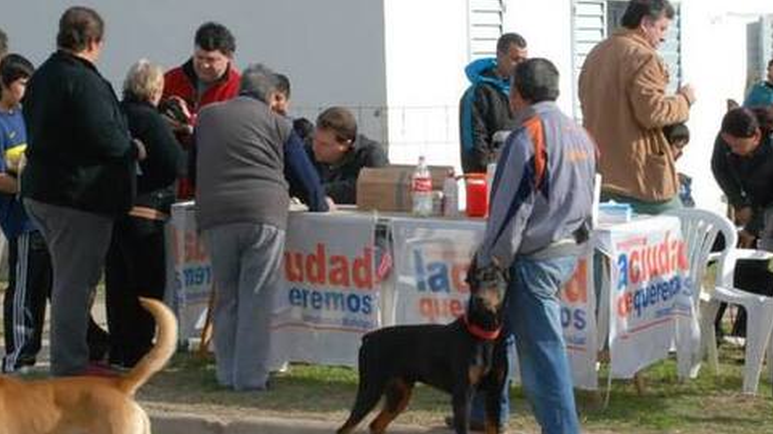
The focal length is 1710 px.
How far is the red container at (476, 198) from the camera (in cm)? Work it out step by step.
Edge pixels: (476, 172), (477, 217)
Real span: about 24.4 cm
Span in pixels = sqrt((477 - 476)^2 + (217 - 172)^2) = 45 px
Depth = focal length * real span / span in pixels = 1710 * 24.4 / 45 = 927.2 cm
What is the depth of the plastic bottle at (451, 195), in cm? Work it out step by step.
Edge pixels: (453, 169), (453, 217)
Real span: about 26.6 cm
Span in pixels = 217 - 169 = 48 px
Depth = focal length * real span / span in pixels = 1710 * 26.6 / 48 = 947.6 cm
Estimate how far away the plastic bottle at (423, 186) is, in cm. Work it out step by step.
Edge pixels: (422, 156), (422, 216)
Real span: about 33.5 cm
Span in pixels = 216 - 156 = 60 px
Depth = focal length * real span / span in pixels = 1710 * 33.5 / 60 = 954.8 cm
